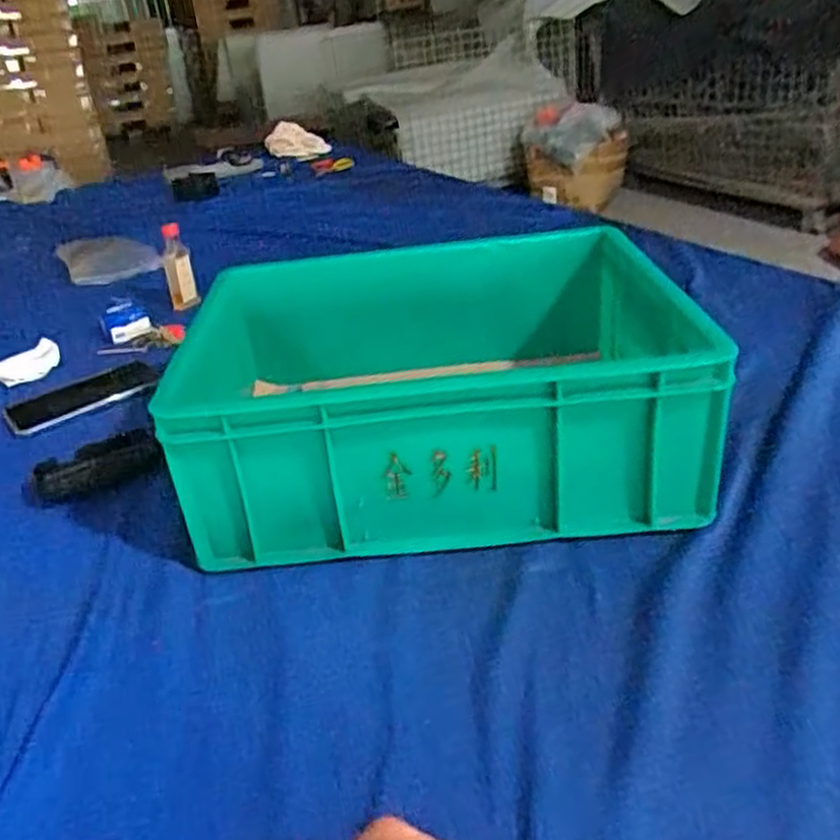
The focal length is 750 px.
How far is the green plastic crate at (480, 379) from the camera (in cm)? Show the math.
Edge pixels: (152, 421), (735, 367)
Actual size ~ 51.3 cm
Apparent size = sqrt((735 - 152)**2 + (421 - 367)**2) = 585 px
Depth = focal length * actual size / apparent size = 750 * 51.3 / 585 = 65.8 cm
